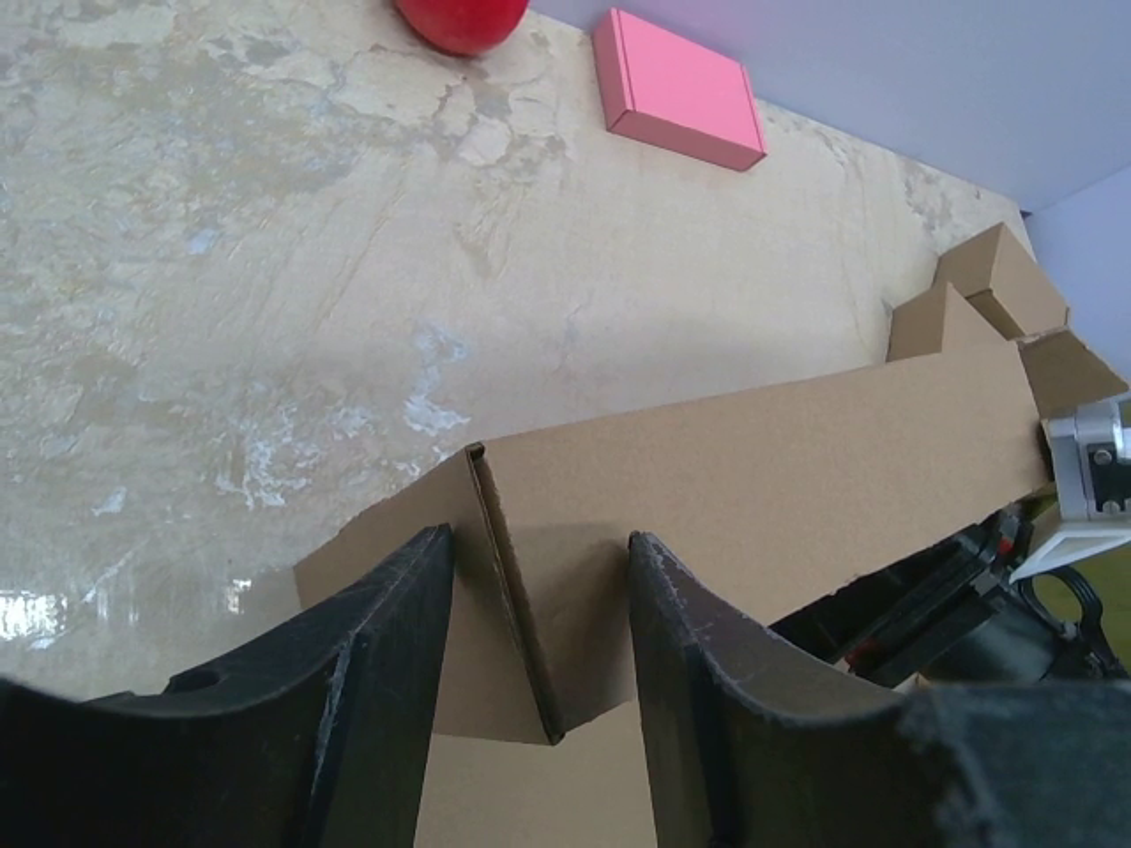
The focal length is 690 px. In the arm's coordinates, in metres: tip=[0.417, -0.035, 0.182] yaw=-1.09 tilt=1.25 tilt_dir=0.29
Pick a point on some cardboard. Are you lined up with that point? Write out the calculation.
Cardboard: at (787, 490)
Spot straight below the gripper: (538, 543)
Gap right in the picture: about 0.070 m
Gap up in the picture: about 0.019 m
Picture right, in the arm's axes = (cos(yaw), sin(yaw)) = (cos(-1.09), sin(-1.09)) = (0.462, -0.887)
Picture up, in the arm's axes = (-sin(yaw), cos(yaw)) = (0.887, 0.462)
Move = gap right * picture right + gap up * picture up = 0.070 * (0.462, -0.887) + 0.019 * (0.887, 0.462) = (0.049, -0.053) m
Goal = tip + move = (0.417, -0.035) + (0.049, -0.053) = (0.466, -0.088) m
Distance to move = sqrt(0.049^2 + (-0.053)^2) = 0.072 m
Lined up (within 0.02 m)? 0.072 >= 0.02, so no
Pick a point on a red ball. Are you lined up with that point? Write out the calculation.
Red ball: at (465, 27)
Spot straight below the gripper: (538, 543)
Gap right in the picture: about 0.020 m, after correcting for the viewing angle (in raw pixels, the point is left of the landing spot)
Gap up in the picture: about 0.306 m
Picture right, in the arm's axes = (cos(yaw), sin(yaw)) = (cos(-1.09), sin(-1.09)) = (0.462, -0.887)
Picture up, in the arm's axes = (-sin(yaw), cos(yaw)) = (0.887, 0.462)
Move = gap right * picture right + gap up * picture up = 0.020 * (0.462, -0.887) + 0.306 * (0.887, 0.462) = (0.281, 0.124) m
Goal = tip + move = (0.417, -0.035) + (0.281, 0.124) = (0.698, 0.089) m
Distance to move = sqrt(0.281^2 + 0.124^2) = 0.307 m
Lined up (within 0.02 m)? 0.307 >= 0.02, so no
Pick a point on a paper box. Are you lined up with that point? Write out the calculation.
Paper box: at (674, 96)
Spot straight below the gripper: (538, 543)
Gap right in the picture: about 0.172 m
Gap up in the picture: about 0.345 m
Picture right, in the arm's axes = (cos(yaw), sin(yaw)) = (cos(-1.09), sin(-1.09)) = (0.462, -0.887)
Picture up, in the arm's axes = (-sin(yaw), cos(yaw)) = (0.887, 0.462)
Move = gap right * picture right + gap up * picture up = 0.172 * (0.462, -0.887) + 0.345 * (0.887, 0.462) = (0.385, 0.007) m
Goal = tip + move = (0.417, -0.035) + (0.385, 0.007) = (0.802, -0.028) m
Distance to move = sqrt(0.385^2 + 0.007^2) = 0.385 m
Lined up (within 0.02 m)? 0.385 >= 0.02, so no
